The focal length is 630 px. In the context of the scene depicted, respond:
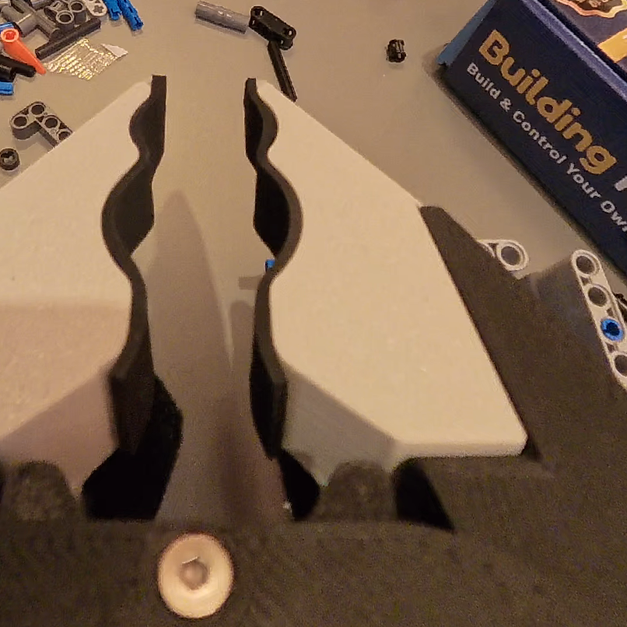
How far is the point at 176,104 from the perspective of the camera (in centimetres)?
23.4

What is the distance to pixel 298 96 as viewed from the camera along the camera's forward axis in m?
0.250

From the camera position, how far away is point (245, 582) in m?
0.057

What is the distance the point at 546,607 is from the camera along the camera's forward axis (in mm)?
60

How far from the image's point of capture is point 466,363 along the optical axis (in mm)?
79

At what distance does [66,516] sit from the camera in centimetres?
6.1
